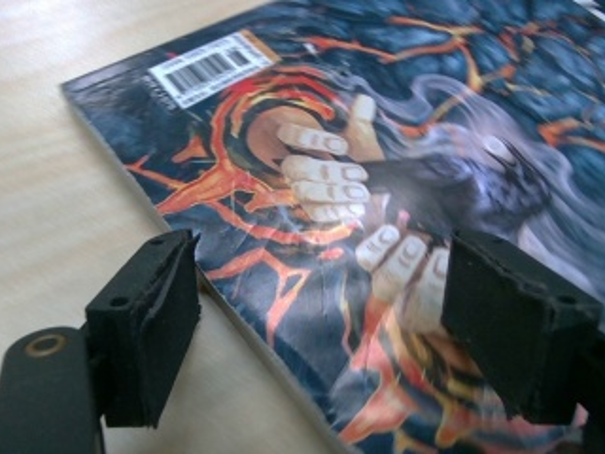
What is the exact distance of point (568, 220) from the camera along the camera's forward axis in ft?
0.38

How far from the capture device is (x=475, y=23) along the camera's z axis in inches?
6.70

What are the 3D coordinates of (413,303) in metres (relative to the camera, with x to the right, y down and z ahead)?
(0.026, 0.018, 0.096)

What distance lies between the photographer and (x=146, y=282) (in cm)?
6.8

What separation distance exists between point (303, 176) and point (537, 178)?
72 millimetres

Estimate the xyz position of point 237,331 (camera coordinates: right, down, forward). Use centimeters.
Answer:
(-1.6, 2.6, 10.1)

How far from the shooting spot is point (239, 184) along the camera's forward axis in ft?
0.34

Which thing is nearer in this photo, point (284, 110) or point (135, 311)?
point (135, 311)

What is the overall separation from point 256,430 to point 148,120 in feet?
0.28

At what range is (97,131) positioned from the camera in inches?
4.74

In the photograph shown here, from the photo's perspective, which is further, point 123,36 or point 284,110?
point 123,36

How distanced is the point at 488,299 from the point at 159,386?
0.06 m

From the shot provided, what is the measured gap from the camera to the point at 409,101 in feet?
0.45

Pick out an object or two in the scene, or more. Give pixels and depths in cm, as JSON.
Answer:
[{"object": "magazine", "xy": [418, 142], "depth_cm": 12.5}]

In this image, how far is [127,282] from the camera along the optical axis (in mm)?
68

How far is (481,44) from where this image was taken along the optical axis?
0.539 feet

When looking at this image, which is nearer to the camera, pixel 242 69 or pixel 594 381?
pixel 594 381
